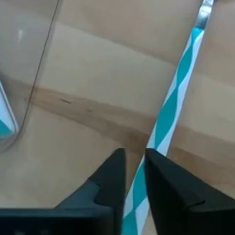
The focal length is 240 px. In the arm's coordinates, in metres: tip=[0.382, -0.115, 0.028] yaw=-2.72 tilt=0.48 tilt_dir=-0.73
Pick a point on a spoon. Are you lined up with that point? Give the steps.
Spoon: at (176, 93)
Going straight down, the gripper lands at: (146, 154)
Gap right in the picture ≈ 0.018 m
Gap up in the picture ≈ 0.035 m
Picture right, in the arm's axes = (cos(yaw), sin(yaw)) = (cos(-2.72), sin(-2.72)) = (-0.912, -0.409)
Picture up, in the arm's axes = (-sin(yaw), cos(yaw)) = (0.409, -0.912)
Move = gap right × picture right + gap up × picture up = 0.018 × (-0.912, -0.409) + 0.035 × (0.409, -0.912) = (-0.002, -0.039) m
Goal = tip + move = (0.382, -0.115) + (-0.002, -0.039) = (0.380, -0.154) m
Distance to move = √((-0.002)² + (-0.039)²) = 0.039 m
Lined up (within 0.02 m)? 0.039 ≥ 0.02, so no
